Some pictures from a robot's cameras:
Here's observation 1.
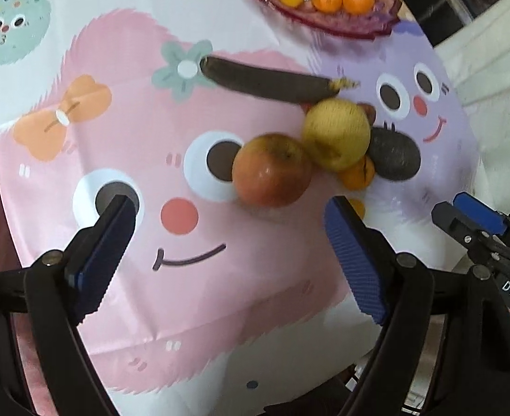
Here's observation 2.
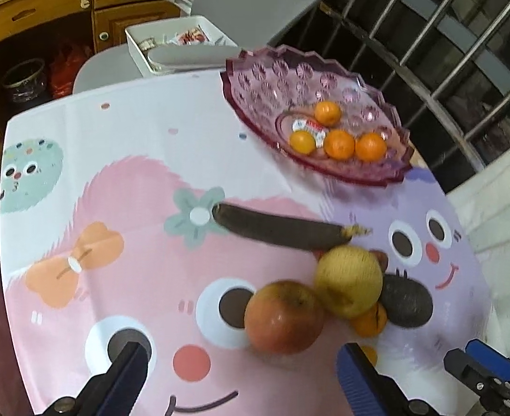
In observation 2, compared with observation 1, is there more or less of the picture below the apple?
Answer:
Less.
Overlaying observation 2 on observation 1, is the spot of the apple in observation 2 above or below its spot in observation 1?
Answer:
Below.
